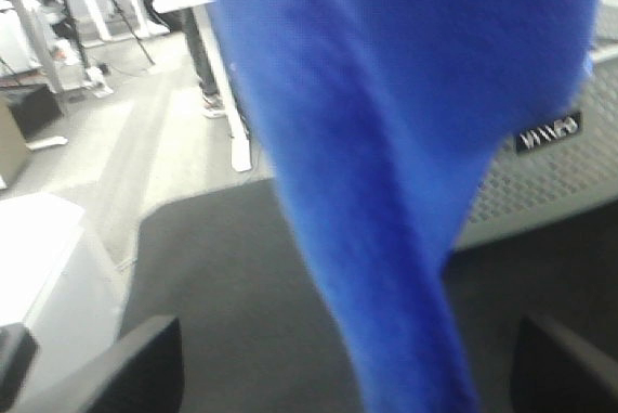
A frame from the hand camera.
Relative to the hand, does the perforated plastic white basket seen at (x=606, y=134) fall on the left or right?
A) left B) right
B)

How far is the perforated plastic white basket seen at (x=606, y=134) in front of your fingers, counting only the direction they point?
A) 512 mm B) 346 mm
B)

